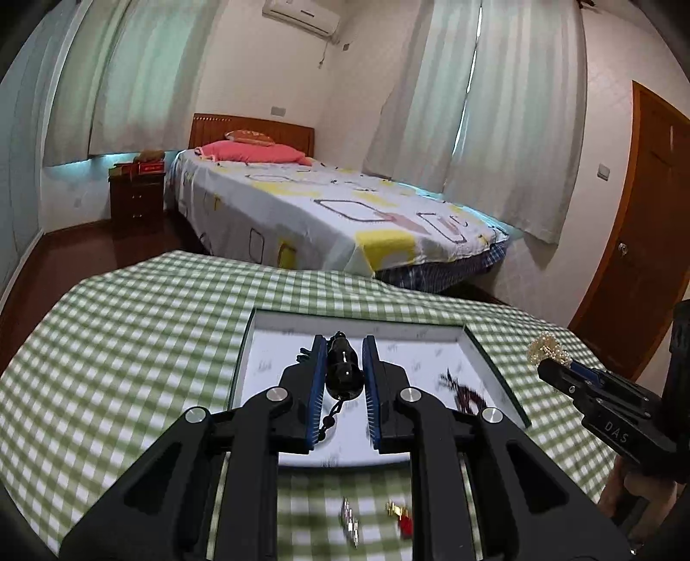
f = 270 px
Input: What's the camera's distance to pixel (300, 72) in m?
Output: 2.14m
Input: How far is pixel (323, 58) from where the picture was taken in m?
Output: 2.19m
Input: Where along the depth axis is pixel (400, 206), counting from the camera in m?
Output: 1.14m
